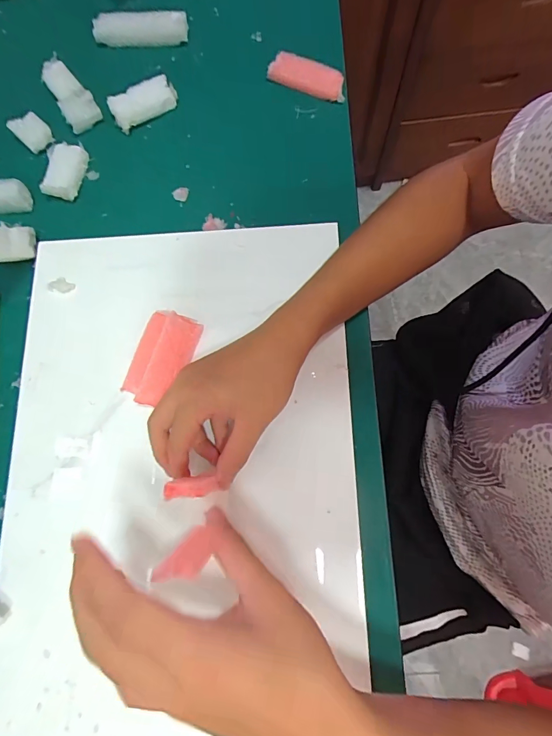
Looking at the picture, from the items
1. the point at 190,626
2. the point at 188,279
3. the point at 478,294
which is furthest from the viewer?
the point at 478,294

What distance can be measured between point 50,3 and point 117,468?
53.1cm

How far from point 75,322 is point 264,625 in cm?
30.7

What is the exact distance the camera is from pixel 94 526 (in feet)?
1.070

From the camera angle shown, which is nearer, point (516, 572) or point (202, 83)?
point (516, 572)

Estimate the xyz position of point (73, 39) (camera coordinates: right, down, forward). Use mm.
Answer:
(-226, -366, 439)

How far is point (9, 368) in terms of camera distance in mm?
375

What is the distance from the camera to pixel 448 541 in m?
0.422

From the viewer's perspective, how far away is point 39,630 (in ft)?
1.035

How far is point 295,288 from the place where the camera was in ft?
1.218

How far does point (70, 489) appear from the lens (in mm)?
336

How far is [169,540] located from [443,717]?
21.4 cm

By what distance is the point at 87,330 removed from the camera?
1.220 ft

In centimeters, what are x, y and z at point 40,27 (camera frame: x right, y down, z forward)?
(-26.7, -38.7, 44.8)

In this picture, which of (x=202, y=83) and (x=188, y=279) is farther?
(x=202, y=83)

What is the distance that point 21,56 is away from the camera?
442 mm

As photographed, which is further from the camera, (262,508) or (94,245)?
(94,245)

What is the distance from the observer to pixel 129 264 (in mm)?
382

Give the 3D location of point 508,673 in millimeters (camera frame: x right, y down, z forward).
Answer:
(515, 677, 875)

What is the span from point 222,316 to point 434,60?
0.803 m

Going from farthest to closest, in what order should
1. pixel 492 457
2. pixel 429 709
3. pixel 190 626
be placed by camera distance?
pixel 492 457 → pixel 429 709 → pixel 190 626

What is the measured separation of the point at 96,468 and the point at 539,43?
110.6cm

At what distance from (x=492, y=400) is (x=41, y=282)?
436 mm
